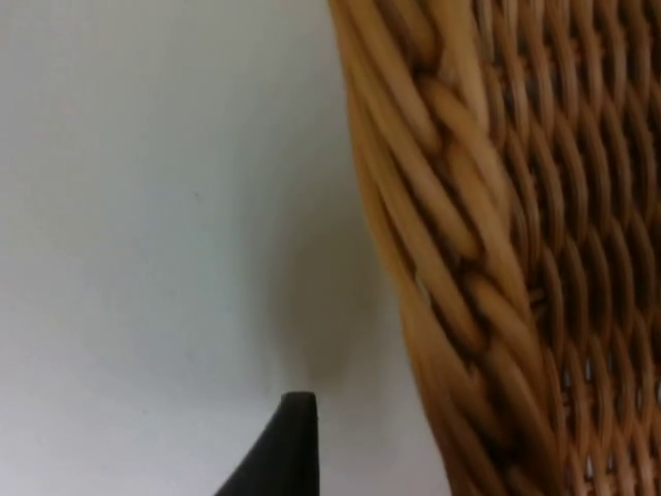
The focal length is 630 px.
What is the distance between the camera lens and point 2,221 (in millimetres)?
130

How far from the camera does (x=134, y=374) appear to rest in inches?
5.42

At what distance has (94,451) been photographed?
0.458 ft

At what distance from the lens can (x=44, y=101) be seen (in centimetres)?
13.0

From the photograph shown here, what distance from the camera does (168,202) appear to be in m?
0.14

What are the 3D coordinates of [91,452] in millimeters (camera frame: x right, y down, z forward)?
(-53, 42, 139)

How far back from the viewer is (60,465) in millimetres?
139

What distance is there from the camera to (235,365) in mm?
142

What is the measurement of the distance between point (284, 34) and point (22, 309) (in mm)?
80

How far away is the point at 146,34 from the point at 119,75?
0.01 m

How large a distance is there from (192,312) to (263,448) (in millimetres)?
34

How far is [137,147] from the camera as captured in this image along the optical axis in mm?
134

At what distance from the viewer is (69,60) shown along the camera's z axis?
13.0 centimetres

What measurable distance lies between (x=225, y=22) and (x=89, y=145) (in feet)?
0.13

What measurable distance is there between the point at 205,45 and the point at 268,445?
84mm

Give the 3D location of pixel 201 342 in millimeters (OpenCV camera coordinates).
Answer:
(-29, 18, 140)

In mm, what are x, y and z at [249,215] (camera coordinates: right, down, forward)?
(-19, -10, 139)

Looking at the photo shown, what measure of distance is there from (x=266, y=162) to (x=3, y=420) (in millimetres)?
78
